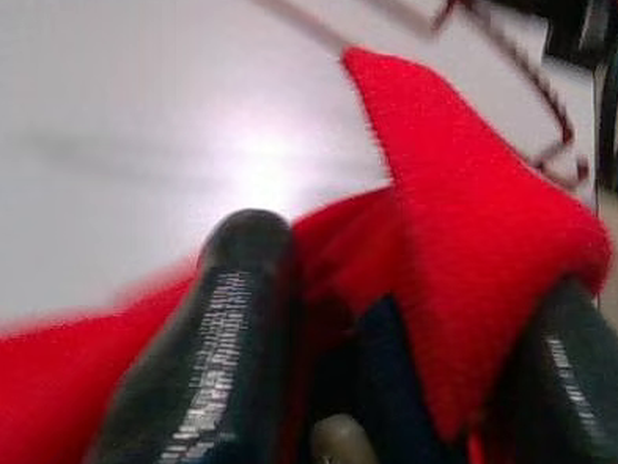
Is point (203, 327) at a shallower depth than point (346, 288)? Answer yes or no.
Answer:
yes
What's the z-distance of point (241, 299) from the camera in cm?
Answer:
approx. 6.8 cm
Give me the range from the camera to point (565, 280). [cm]
Answer:
approx. 6.4 cm
How far is point (555, 175) to point (63, 167) in cm?
Answer:
approx. 32.8 cm
From the camera's point of view, which is nearer: point (257, 277) or point (63, 167)?
Answer:
point (257, 277)
Give the depth of point (555, 175) relative to the camera. [cm]
Answer:
approx. 40.1 cm
What's the length of the vector from point (203, 327) to point (565, 280) in cm?
Answer:
approx. 3.6 cm
